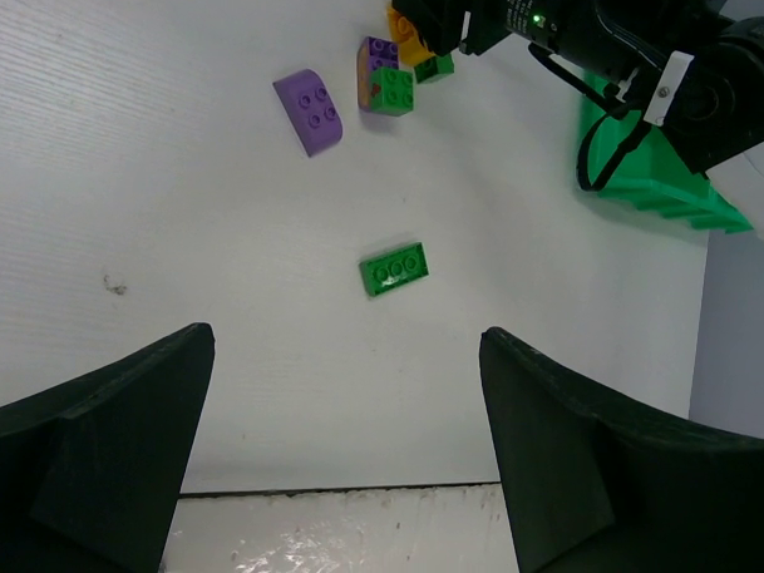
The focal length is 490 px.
(1) How far ahead of your fingertips is the green brick near column 389, row 271, counting only the way the gripper faces?
(A) 10.1 centimeters
(B) 19.3 centimeters
Solution: (B) 19.3 centimeters
(2) The purple brick near column 304, row 95 — how far ahead of the fingertips along the approach axis?
(A) 7.7 centimeters
(B) 47.4 centimeters
(C) 14.0 centimeters
(D) 25.8 centimeters
Solution: (D) 25.8 centimeters
(3) how much do we shift the wrist sideways to center the fingers on the green brick near column 389, row 271
(A) right 2.9 centimeters
(B) left 2.9 centimeters
Solution: (A) right 2.9 centimeters
